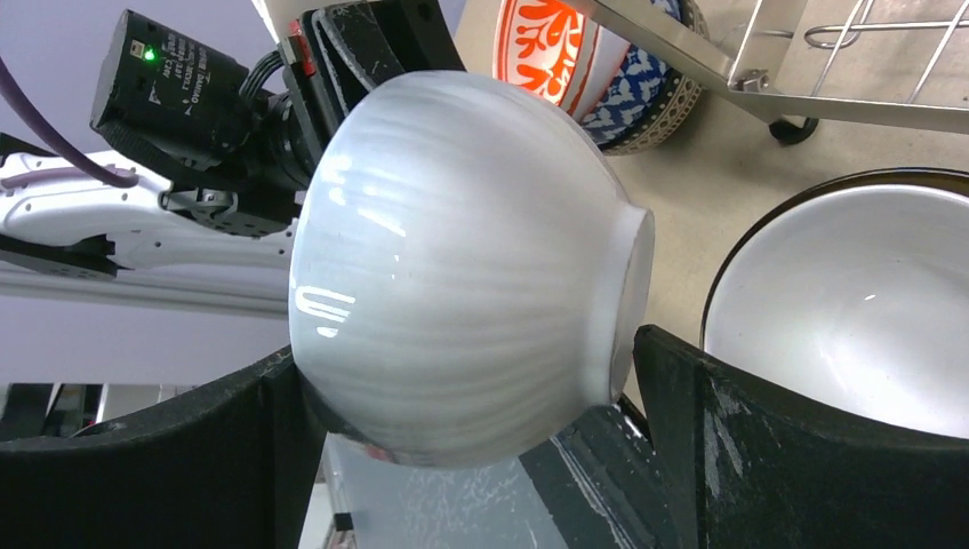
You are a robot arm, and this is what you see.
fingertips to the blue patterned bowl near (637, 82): 0.182 m
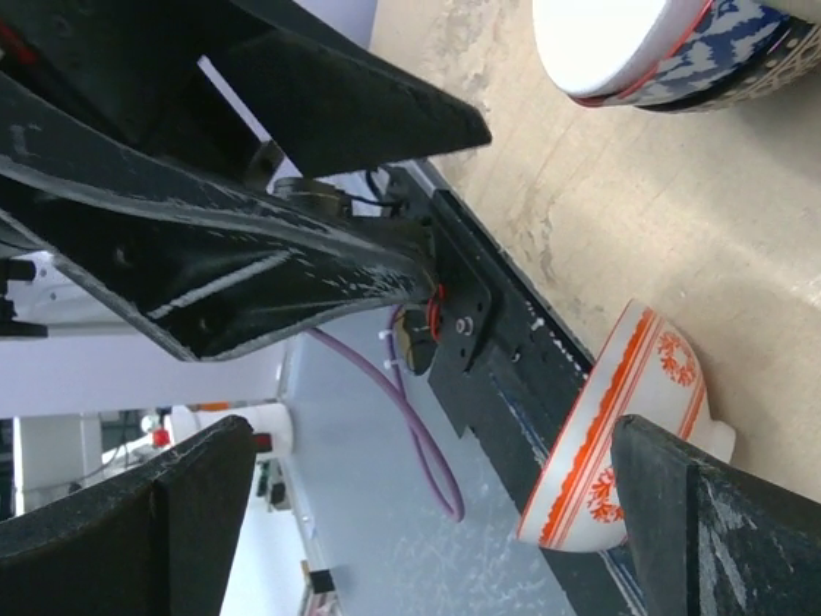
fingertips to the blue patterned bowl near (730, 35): 0.133 m
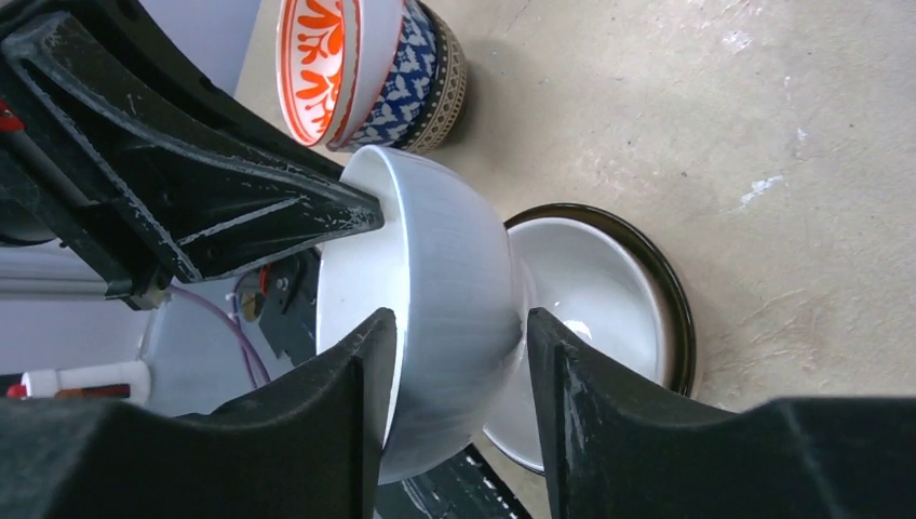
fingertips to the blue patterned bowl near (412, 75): 0.188 m
